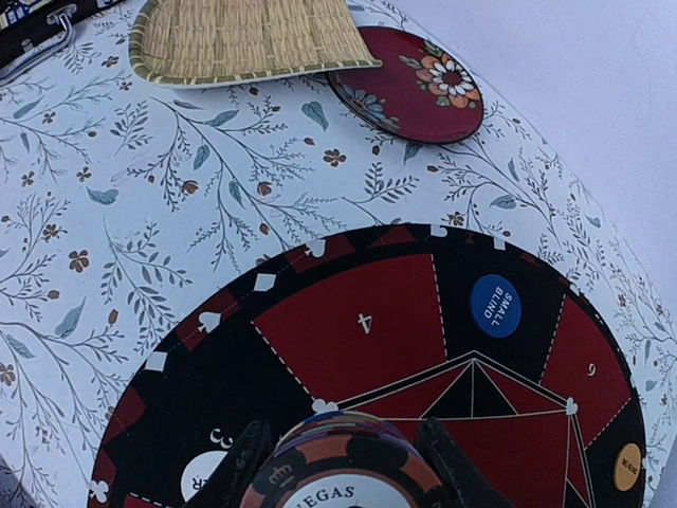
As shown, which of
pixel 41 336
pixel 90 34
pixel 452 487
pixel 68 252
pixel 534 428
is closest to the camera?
pixel 452 487

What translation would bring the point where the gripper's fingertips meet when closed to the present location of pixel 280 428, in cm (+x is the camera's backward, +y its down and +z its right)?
(-9.8, 5.0, -3.6)

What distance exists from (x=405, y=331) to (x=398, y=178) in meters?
0.119

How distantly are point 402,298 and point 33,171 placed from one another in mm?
299

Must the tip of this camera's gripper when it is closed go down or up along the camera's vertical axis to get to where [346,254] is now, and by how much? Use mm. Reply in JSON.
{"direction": "up", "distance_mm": 50}

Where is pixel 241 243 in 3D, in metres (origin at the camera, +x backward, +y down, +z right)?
(-0.229, -0.005, -0.064)

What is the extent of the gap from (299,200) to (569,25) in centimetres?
30.6

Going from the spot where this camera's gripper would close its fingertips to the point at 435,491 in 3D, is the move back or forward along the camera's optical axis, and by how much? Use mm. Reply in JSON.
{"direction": "back", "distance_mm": 30}

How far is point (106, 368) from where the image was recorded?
179 mm

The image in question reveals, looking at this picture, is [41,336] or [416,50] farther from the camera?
[416,50]

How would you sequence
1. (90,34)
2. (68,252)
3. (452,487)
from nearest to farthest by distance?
(452,487) < (68,252) < (90,34)

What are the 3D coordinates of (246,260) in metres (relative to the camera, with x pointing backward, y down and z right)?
(-0.225, 0.006, -0.059)

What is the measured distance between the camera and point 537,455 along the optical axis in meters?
0.217

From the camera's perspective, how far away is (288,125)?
10.66 inches

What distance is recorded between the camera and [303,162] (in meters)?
0.261

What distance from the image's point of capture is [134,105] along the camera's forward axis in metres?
0.247

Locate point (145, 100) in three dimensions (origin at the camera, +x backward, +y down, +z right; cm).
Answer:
(-25.1, -12.5, -16.1)

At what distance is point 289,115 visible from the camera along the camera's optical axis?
27.5cm

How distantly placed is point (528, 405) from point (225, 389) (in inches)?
8.48

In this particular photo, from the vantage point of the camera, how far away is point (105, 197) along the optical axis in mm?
216

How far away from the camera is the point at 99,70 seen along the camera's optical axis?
0.251 meters

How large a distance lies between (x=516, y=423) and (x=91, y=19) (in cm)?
55.7

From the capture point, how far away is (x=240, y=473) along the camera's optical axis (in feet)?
0.218

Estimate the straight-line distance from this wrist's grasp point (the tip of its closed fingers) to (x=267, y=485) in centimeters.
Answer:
3.4

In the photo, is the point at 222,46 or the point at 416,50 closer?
the point at 222,46

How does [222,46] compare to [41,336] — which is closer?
[41,336]

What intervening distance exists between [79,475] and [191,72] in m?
0.303
